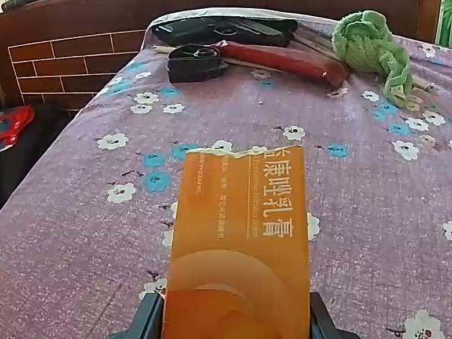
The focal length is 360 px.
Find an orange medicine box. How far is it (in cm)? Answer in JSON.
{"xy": [239, 283], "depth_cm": 10.8}
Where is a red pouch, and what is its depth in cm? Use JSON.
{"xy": [288, 61], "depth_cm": 35.9}
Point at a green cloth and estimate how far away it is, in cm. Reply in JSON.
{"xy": [375, 53], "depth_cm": 35.7}
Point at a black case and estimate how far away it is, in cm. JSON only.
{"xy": [195, 63], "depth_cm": 36.4}
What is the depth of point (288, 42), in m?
0.458
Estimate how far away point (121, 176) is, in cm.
24.3
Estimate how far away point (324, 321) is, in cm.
9.8
